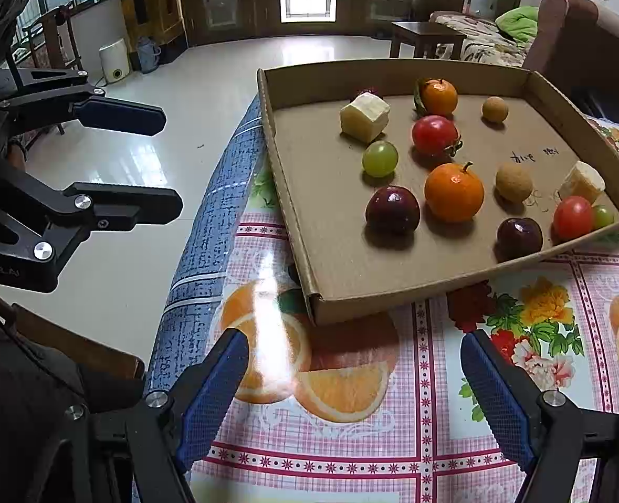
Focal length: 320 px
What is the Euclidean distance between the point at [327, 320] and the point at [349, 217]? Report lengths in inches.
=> 2.7 inches.
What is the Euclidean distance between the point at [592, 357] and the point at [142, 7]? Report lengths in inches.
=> 130.9 inches.
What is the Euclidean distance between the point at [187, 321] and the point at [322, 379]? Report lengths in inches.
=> 3.0 inches.
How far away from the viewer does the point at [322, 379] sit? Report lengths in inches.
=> 5.6 inches.
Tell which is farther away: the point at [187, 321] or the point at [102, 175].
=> The point at [102, 175].
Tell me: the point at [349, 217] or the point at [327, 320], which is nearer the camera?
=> The point at [327, 320].
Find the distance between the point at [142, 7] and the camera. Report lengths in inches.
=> 76.9 inches.
